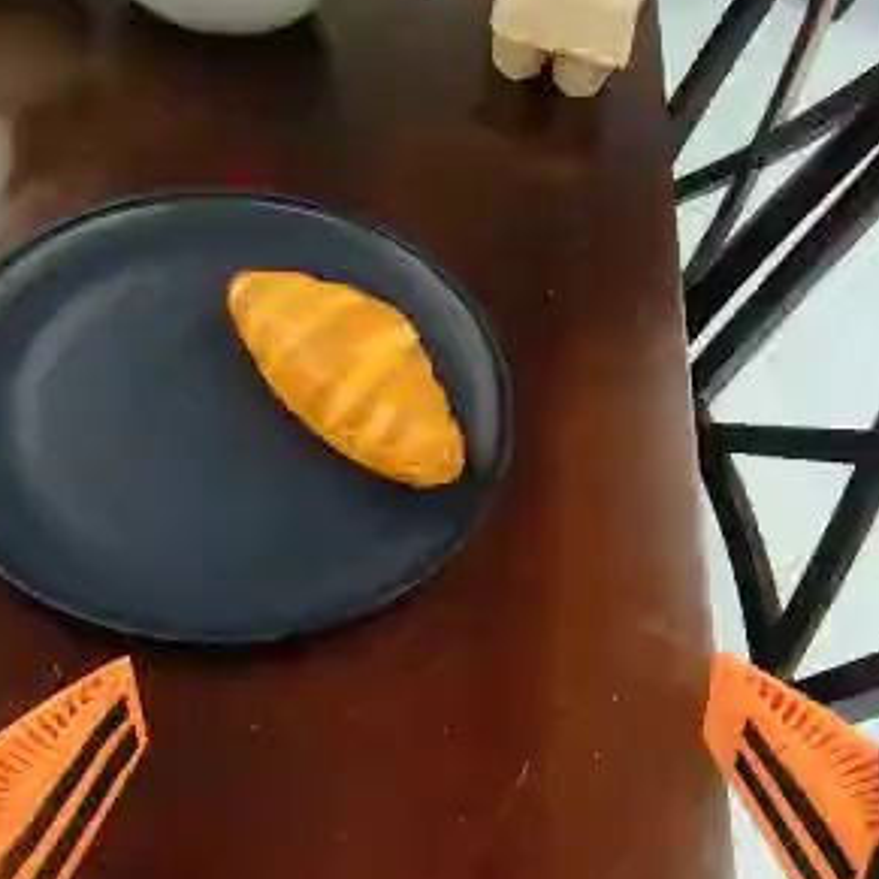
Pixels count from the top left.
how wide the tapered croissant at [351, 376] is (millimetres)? 66 millimetres
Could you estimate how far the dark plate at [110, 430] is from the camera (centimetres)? 31.8 centimetres
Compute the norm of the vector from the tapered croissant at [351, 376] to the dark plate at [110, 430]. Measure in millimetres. 111 millimetres
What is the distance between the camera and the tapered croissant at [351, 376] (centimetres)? 30.6 centimetres
